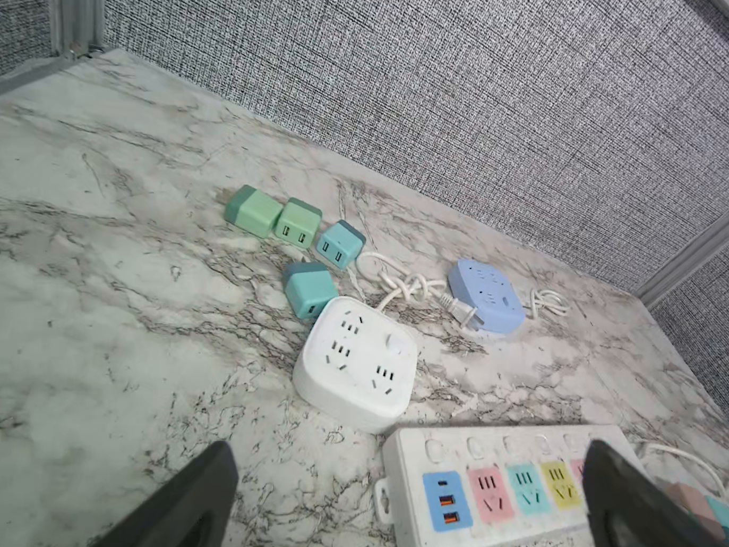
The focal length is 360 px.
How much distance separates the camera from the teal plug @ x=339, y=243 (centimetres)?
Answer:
About 38.8 cm.
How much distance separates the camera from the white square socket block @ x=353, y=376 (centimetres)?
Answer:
About 27.7 cm.
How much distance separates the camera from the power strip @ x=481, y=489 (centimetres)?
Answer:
About 26.4 cm.
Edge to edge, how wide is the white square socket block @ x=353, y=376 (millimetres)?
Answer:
Just about 94 mm.
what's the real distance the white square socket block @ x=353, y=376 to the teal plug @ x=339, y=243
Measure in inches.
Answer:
6.0 in or so.
